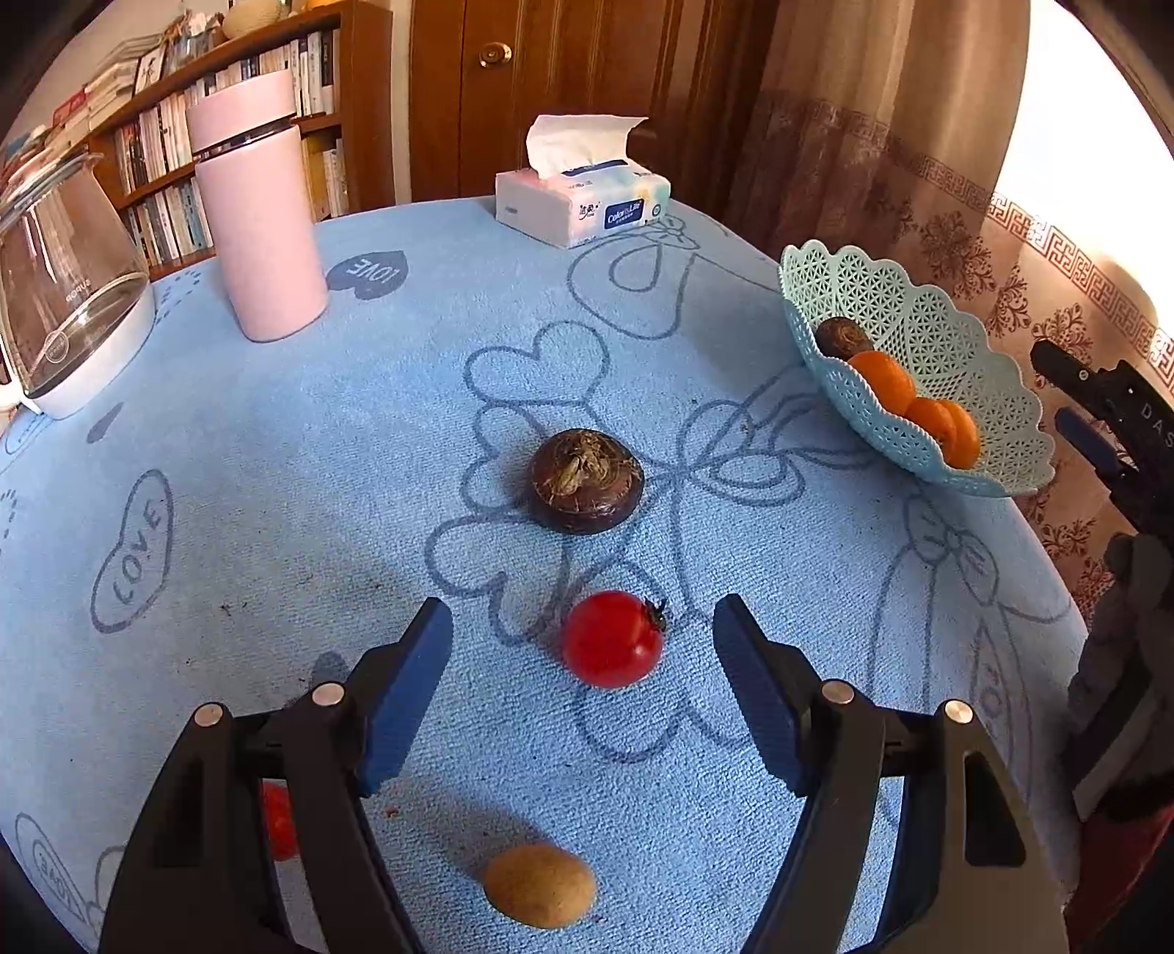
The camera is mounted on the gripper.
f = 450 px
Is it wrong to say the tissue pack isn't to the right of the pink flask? yes
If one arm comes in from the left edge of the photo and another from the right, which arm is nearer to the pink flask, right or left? left
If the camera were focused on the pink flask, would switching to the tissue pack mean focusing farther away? yes
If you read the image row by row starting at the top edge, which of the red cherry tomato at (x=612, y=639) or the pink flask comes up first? the pink flask
